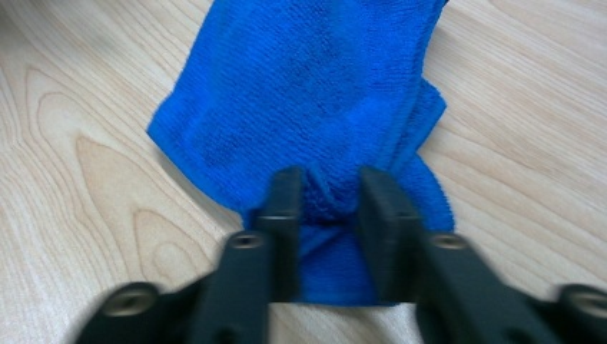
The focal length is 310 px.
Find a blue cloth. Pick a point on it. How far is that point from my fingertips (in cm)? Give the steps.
Where the fingertips would meet: at (327, 195), depth ~ 11.2 cm
Blue cloth: at (302, 92), depth ~ 10.9 cm
Ahead = object depth - fingertip depth = 10.9 - 11.2 = -0.3 cm
Right of the fingertips ~ -0.9 cm
Down from the fingertips ~ -3.6 cm
Total distance = sqrt(ahead**2 + right**2 + down**2) = sqrt((-0.3)**2 + (-0.9)**2 + (-3.6)**2) = 3.7 cm
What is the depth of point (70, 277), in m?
0.120
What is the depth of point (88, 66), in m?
0.180
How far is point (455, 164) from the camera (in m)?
0.135
